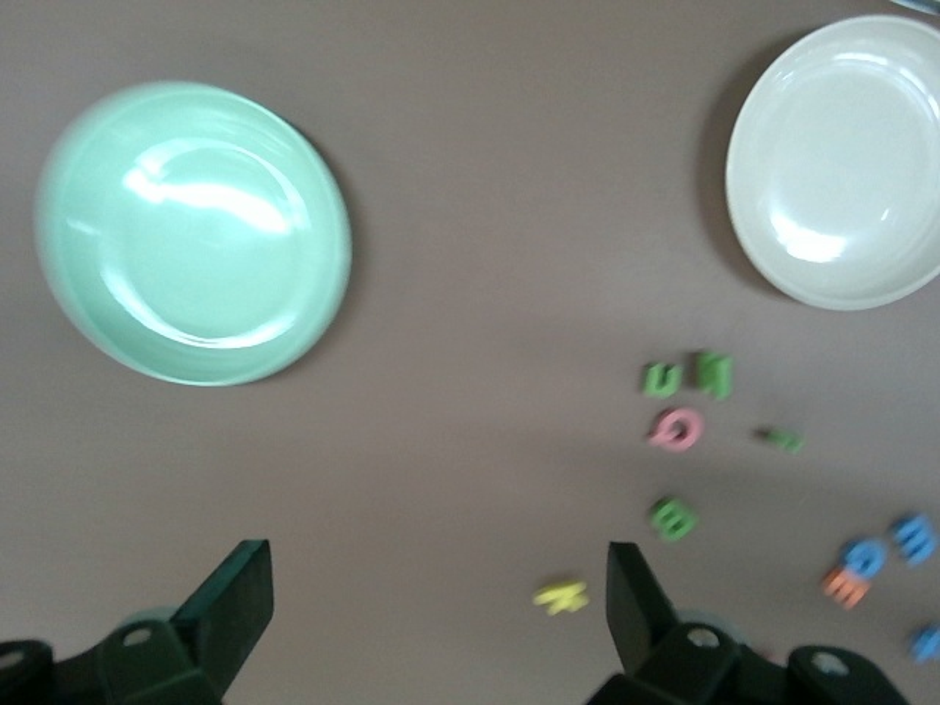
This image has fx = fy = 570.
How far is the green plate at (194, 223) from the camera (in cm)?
39.0
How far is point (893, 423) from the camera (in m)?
0.463
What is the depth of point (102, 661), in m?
0.098
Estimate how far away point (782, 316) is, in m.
0.441
